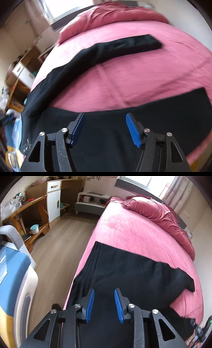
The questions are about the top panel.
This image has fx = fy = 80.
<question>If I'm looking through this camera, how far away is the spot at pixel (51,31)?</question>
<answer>106.0 cm.</answer>
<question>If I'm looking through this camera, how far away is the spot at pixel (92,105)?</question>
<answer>21.0 cm.</answer>
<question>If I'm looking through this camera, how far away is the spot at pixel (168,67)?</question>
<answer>21.8 cm.</answer>
